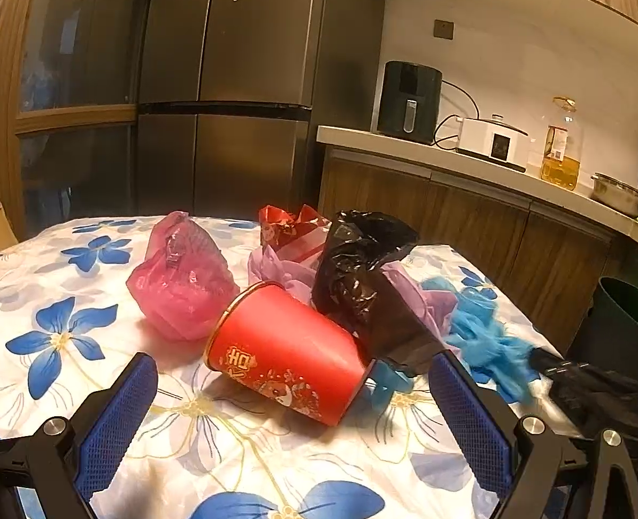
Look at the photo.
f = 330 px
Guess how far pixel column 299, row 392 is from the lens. 6.5 in.
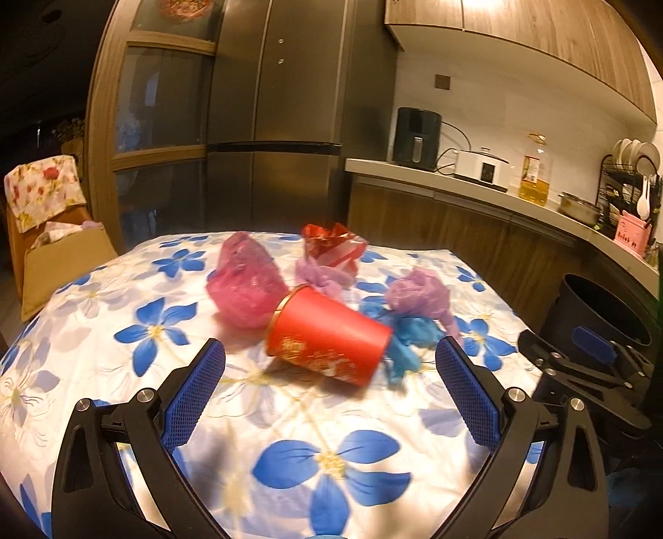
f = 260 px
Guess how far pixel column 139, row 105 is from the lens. 28.2 in.
